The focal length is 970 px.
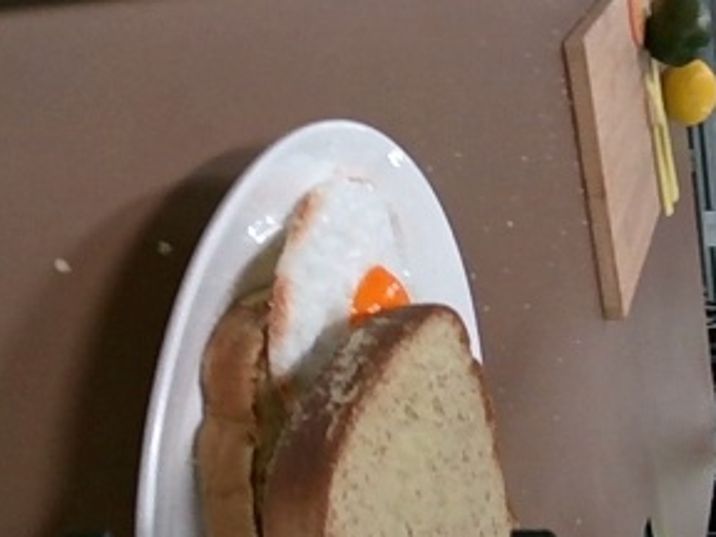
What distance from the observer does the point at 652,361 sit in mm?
986

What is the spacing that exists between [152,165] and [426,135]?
21.0cm

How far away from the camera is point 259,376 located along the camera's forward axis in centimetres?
27.0

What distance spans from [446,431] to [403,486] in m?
0.03

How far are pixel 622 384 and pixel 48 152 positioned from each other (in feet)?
2.29

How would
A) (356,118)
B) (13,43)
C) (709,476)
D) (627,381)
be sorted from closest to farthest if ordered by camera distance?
(13,43), (356,118), (627,381), (709,476)

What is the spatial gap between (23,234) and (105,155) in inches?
1.43

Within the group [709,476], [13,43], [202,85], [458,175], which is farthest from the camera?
[709,476]

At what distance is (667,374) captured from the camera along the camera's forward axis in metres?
1.06

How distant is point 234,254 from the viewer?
26.5 cm

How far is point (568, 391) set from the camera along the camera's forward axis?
674 mm

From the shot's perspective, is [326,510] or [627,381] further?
[627,381]

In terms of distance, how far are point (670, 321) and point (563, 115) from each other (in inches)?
19.27

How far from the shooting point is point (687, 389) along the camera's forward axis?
1.20 metres

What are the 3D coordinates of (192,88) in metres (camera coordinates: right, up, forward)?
(-0.049, 0.054, 0.286)

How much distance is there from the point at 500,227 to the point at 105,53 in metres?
0.34

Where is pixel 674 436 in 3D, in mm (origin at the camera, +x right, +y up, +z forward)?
(358, -188, 1092)

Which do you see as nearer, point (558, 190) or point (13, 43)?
point (13, 43)

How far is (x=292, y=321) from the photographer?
10.86 inches

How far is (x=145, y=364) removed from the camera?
26.2 centimetres

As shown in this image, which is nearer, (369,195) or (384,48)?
(369,195)

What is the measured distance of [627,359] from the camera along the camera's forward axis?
86.4 centimetres

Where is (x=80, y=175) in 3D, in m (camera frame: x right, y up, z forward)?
(-0.069, 0.024, 0.241)
